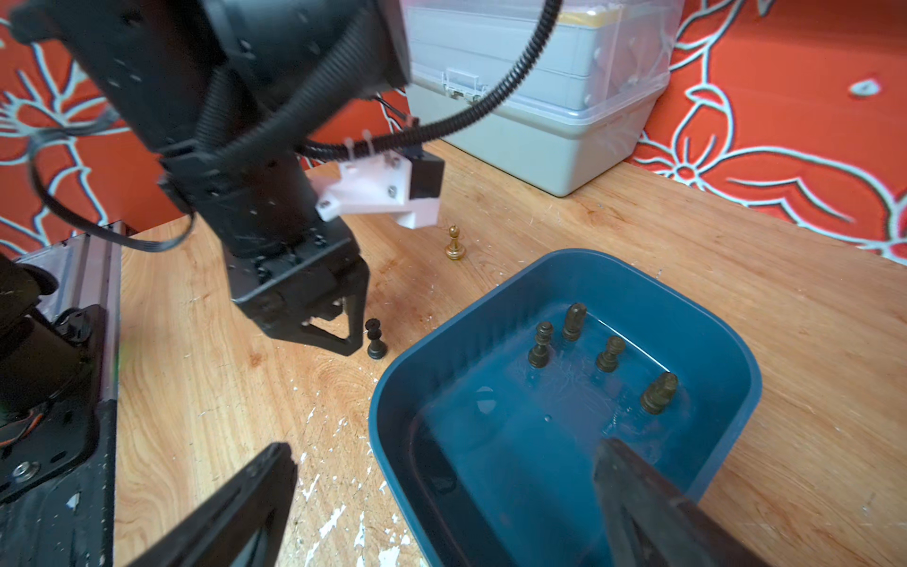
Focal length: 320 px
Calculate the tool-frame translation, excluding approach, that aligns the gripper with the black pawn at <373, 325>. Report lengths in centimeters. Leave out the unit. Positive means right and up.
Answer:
(-6.6, -7.8)
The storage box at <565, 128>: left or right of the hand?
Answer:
right
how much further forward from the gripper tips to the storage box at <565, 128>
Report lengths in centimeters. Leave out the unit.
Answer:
37.5
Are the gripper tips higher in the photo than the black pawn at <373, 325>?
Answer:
no
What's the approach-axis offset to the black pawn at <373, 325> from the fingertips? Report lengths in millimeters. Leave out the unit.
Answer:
176
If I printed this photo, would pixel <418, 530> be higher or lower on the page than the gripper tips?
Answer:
lower
